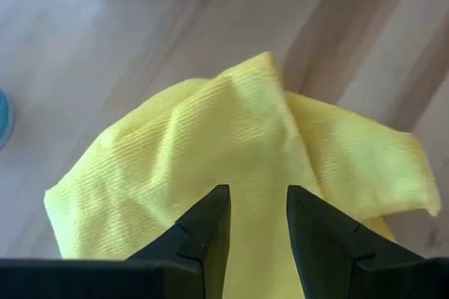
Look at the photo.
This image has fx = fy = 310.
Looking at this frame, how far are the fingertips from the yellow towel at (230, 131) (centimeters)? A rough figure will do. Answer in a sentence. From the end effector fingertips to the yellow towel at (230, 131) it is 5cm.
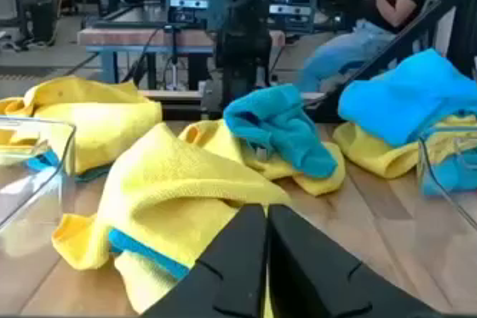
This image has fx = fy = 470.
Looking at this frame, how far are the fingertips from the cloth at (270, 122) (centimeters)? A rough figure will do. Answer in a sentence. From the end effector fingertips to the cloth at (270, 122) it is 43cm.
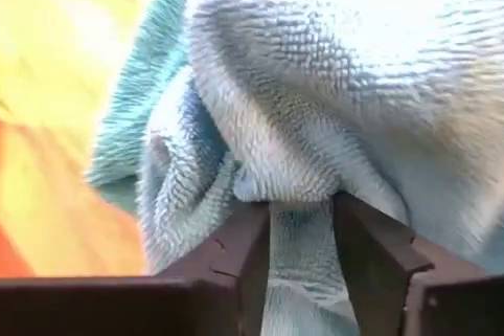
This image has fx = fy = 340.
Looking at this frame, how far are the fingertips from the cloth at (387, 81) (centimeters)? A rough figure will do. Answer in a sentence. From the end effector fingertips to the cloth at (387, 81) it is 5cm.
